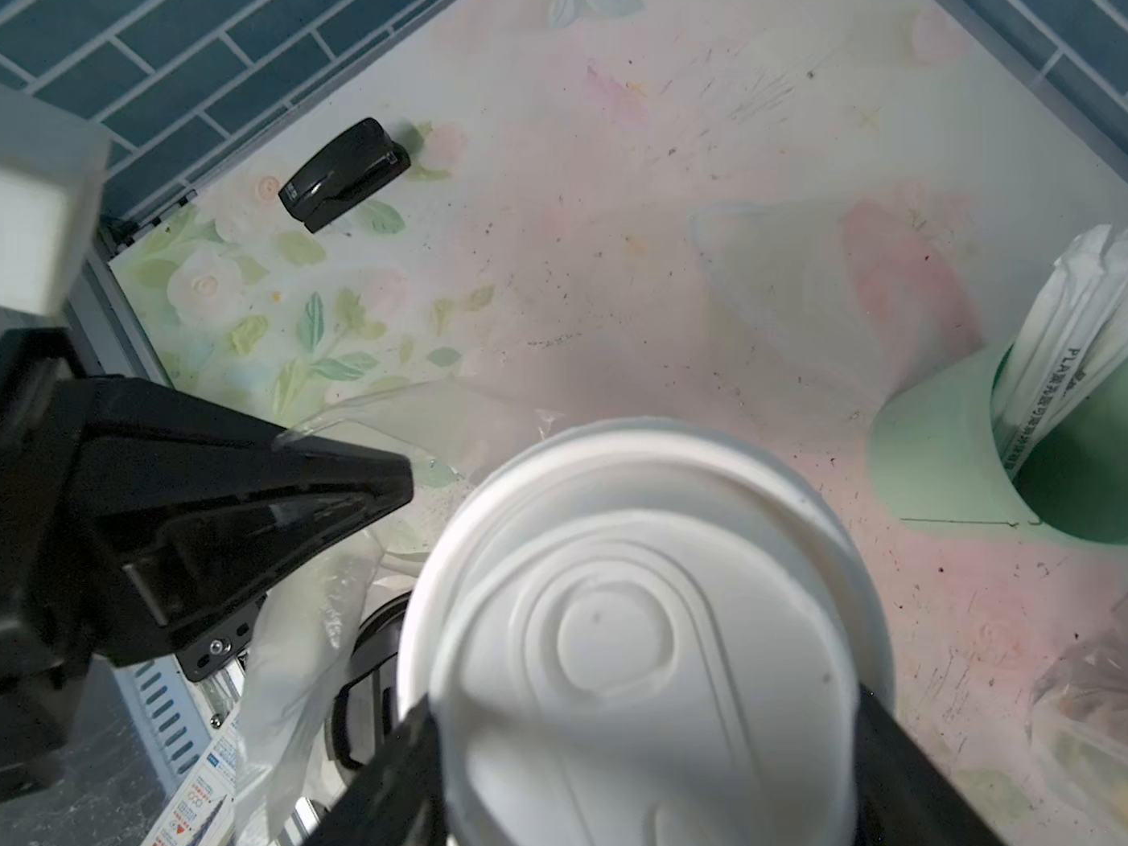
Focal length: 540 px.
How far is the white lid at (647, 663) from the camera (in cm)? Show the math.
Physical span ≈ 6.4 cm
Edge pixels: (433, 663), (852, 663)
Apparent span = 852 − 433 = 419 px
Distance = focal length × physical span ÷ apparent span = 540 × 6.4 ÷ 419 = 8.2 cm
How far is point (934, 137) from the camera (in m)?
0.453
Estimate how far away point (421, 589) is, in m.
0.093
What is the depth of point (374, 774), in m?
0.073
